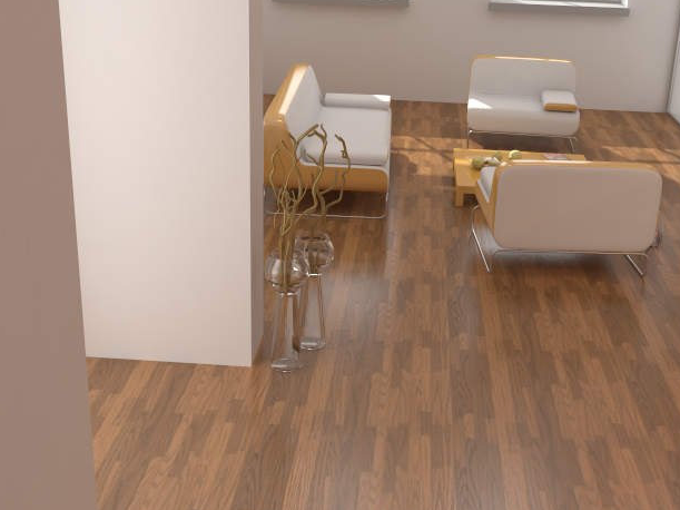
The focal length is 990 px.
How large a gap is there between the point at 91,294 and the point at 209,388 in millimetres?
690

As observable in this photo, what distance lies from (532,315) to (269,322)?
1362 mm

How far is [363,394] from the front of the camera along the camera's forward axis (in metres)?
4.28

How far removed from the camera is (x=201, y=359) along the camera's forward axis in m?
4.50

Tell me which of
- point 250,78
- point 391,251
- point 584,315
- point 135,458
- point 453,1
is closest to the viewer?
point 135,458

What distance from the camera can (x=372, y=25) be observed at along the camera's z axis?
976cm

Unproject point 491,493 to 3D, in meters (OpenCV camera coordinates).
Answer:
(0.56, 0.88, 3.61)

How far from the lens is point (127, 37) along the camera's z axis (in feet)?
13.1

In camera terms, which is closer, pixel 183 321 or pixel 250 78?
pixel 250 78

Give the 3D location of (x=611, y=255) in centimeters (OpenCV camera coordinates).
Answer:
(165, 0, 598)

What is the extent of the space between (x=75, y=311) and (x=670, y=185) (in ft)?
20.4

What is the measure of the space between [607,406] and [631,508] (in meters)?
0.74

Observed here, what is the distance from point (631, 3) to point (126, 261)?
22.3 feet

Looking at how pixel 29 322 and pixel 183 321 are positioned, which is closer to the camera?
pixel 29 322

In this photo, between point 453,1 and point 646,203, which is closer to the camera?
point 646,203

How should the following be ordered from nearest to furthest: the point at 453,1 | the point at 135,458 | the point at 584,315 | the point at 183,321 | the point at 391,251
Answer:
the point at 135,458
the point at 183,321
the point at 584,315
the point at 391,251
the point at 453,1

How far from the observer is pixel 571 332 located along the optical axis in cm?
493

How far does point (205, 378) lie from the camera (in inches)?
173

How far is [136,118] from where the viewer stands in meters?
4.13

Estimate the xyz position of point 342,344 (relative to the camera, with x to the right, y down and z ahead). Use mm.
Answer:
(11, 431, 4734)

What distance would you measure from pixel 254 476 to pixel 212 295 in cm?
99

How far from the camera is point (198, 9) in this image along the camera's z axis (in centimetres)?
395

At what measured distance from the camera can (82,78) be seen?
13.4 ft
